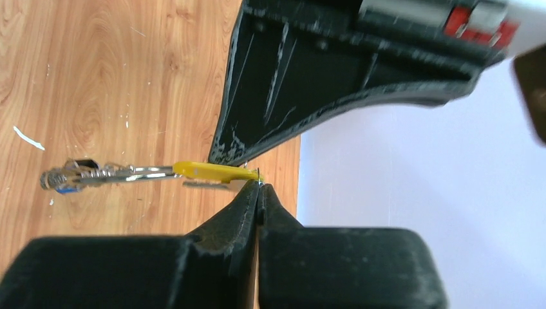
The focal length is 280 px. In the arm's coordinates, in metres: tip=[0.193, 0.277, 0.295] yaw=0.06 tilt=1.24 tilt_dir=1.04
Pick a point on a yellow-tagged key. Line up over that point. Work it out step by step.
Yellow-tagged key: pixel (205, 174)
Going straight down, the gripper lands at: (50, 174)
Gap right in the image ≈ -0.020 m, after correcting for the viewing angle (in raw pixels, the point is right of the landing spot)
Gap up in the image ≈ 0.007 m
Image right, in the arm's axes = (cos(yaw), sin(yaw)) = (cos(0.06), sin(0.06)) = (0.998, 0.060)
Image up, in the arm's axes = (-sin(yaw), cos(yaw)) = (-0.060, 0.998)
Move = gap right · image right + gap up · image up = -0.020 · (0.998, 0.060) + 0.007 · (-0.060, 0.998) = (-0.020, 0.006) m
New position = tip + move = (0.193, 0.277) + (-0.020, 0.006) = (0.173, 0.283) m
Distance to move = √((-0.020)² + 0.006²) = 0.021 m
Lined up to begin with (within 0.02 m)? 0.021 ≥ 0.02, so no
